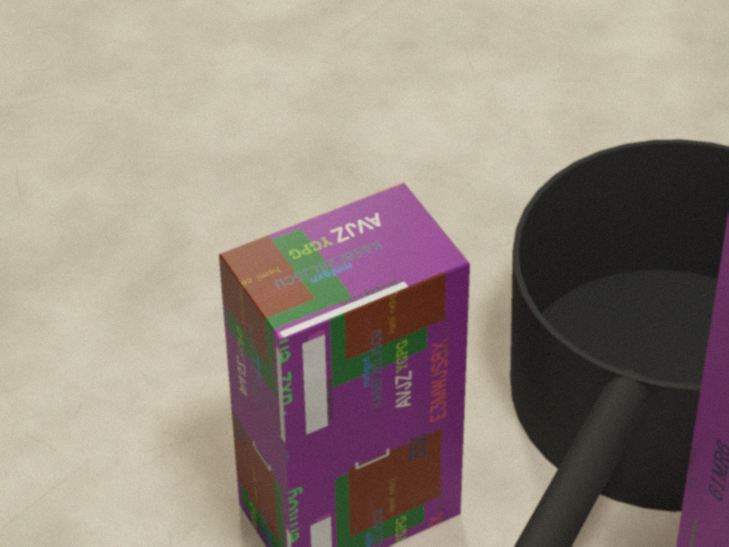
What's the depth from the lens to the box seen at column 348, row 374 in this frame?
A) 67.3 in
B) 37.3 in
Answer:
B
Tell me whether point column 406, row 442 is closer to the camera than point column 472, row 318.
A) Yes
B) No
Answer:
A
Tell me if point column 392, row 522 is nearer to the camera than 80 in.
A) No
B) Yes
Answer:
B
